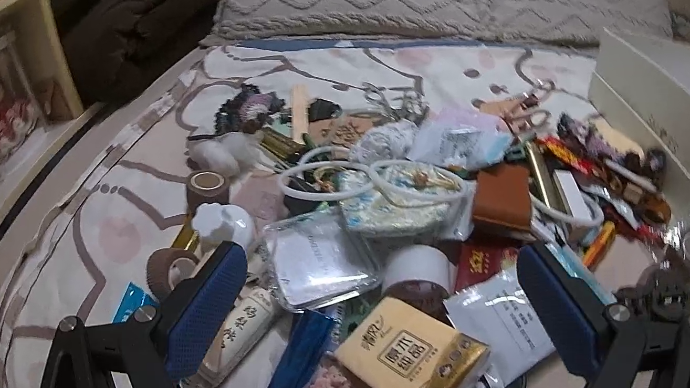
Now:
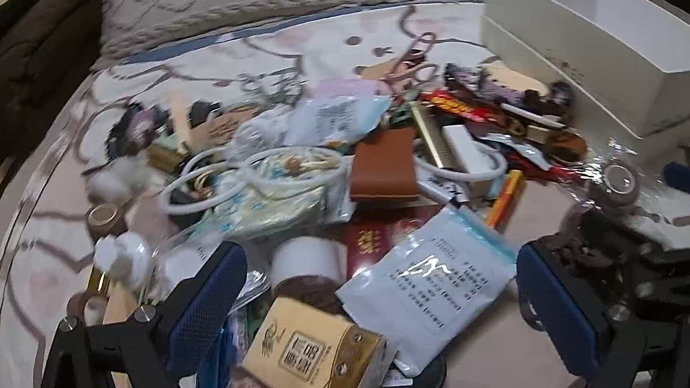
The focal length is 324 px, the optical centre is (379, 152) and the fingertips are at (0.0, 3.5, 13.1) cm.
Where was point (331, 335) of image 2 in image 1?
[439, 339]
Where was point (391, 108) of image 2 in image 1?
[511, 145]
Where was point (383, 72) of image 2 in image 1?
[503, 110]
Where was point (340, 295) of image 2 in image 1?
[446, 305]
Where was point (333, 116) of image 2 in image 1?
[456, 141]
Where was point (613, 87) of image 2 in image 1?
out of view
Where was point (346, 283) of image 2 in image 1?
[454, 295]
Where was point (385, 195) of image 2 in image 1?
[503, 222]
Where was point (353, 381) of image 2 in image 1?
[451, 384]
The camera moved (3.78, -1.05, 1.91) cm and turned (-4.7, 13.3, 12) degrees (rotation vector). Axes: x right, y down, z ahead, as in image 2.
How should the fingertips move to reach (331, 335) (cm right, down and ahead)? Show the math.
Match in image 1: (439, 339)
Lens distortion: too large to triangulate
Depth ≈ 14.2 cm
Right of the camera ≈ -2.4 cm
Down from the camera ≈ 9.2 cm
Offset = (right, down, depth) - fingertips = (-2.4, 9.2, 14.2) - (0.0, 3.5, 13.1) = (-2.4, 5.7, 1.1) cm
Between the fingers? no
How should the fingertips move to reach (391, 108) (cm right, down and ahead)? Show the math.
Match in image 1: (511, 145)
Lens distortion: too large to triangulate
Depth ≈ 29.2 cm
Right of the camera = (x - centre x) · depth / focal length = (391 - 379) · 29.2 / 324 = 1.1 cm
Down from the camera = (y - centre y) · depth / focal length = (108 - 152) · 29.2 / 324 = -4.0 cm
Offset = (right, down, depth) - fingertips = (1.1, -4.0, 29.2) - (0.0, 3.5, 13.1) = (1.1, -7.5, 16.1) cm
Between the fingers? no
